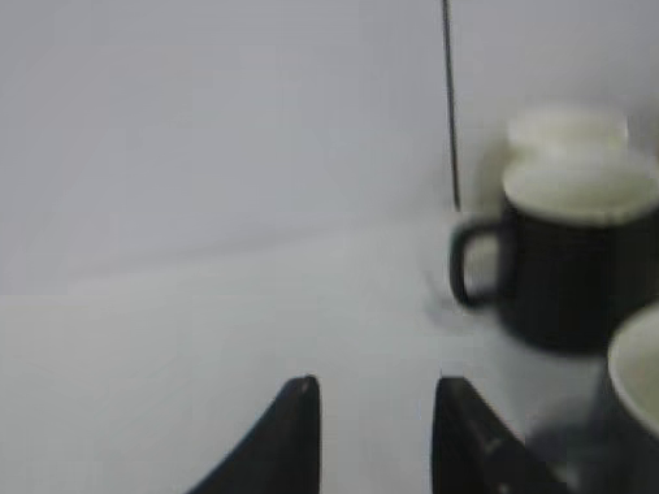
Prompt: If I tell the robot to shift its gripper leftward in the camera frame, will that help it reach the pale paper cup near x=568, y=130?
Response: No

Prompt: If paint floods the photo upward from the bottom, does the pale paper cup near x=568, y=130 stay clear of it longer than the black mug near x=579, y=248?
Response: Yes

